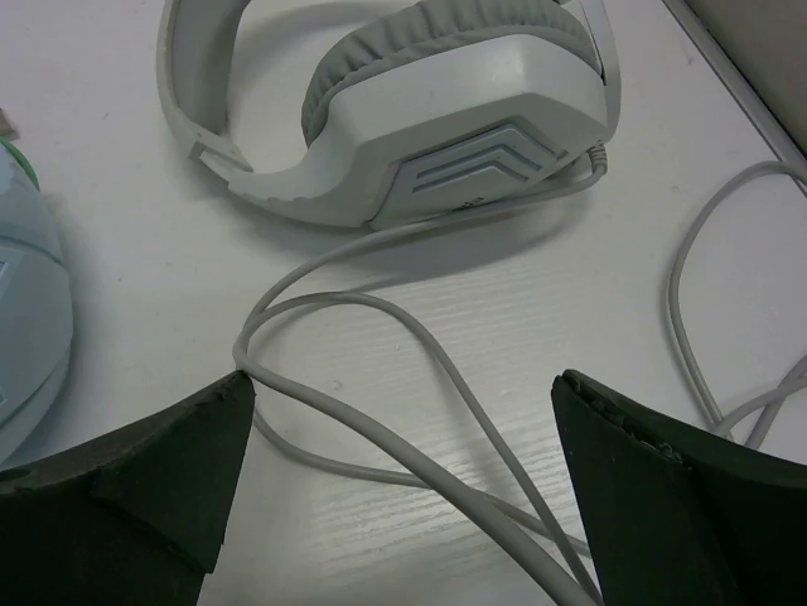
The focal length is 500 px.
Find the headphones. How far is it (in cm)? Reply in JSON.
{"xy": [449, 106], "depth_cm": 15.7}
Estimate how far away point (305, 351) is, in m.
0.21
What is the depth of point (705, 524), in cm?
7.4
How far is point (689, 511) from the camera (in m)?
0.08
